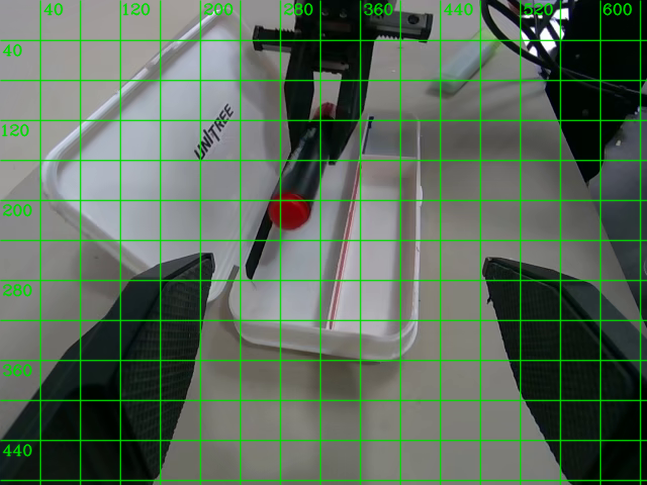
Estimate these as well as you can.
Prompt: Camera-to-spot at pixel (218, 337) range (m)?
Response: approximately 0.200 m

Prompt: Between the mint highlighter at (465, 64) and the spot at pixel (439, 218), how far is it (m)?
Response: approximately 0.209 m

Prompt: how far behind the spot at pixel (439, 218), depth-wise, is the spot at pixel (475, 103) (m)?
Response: approximately 0.093 m

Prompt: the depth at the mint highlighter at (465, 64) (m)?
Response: approximately 0.374 m

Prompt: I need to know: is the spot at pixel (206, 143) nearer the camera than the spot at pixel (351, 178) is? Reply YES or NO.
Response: YES

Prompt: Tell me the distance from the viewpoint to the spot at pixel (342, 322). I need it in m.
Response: approximately 0.201 m

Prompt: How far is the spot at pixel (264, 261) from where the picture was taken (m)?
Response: approximately 0.232 m

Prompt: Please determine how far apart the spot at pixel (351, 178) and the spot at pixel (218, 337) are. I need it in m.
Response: approximately 0.143 m

